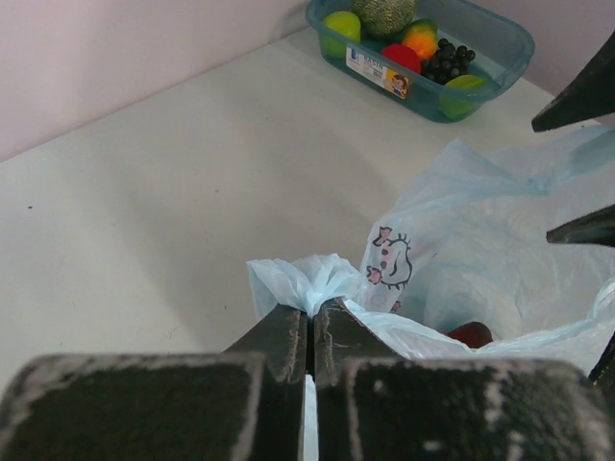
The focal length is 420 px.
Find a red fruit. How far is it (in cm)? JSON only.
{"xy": [395, 52], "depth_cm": 66.4}
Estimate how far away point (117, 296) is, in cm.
49.5
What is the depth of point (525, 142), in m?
0.661
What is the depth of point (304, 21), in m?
0.813
